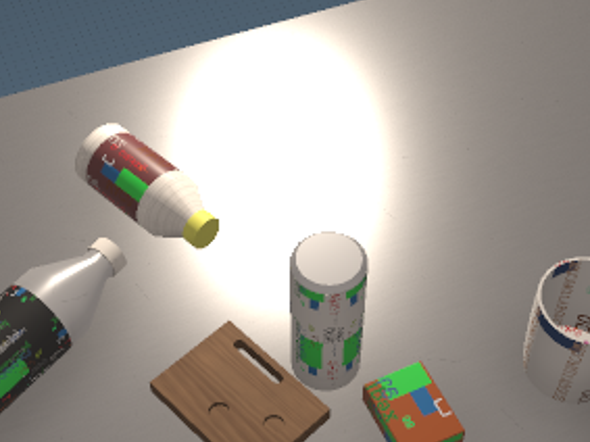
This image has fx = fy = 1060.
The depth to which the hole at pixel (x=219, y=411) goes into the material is 5 millimetres.
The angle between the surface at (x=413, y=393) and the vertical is 90 deg.
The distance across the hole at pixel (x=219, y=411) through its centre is 15 millimetres.
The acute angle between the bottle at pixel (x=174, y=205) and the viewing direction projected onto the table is 46 deg.
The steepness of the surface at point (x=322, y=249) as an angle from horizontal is 0 deg.
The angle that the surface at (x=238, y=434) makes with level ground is 0 deg.
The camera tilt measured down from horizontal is 51 deg.
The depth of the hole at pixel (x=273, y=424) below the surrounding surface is 5 millimetres.
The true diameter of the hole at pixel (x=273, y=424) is 15 millimetres.
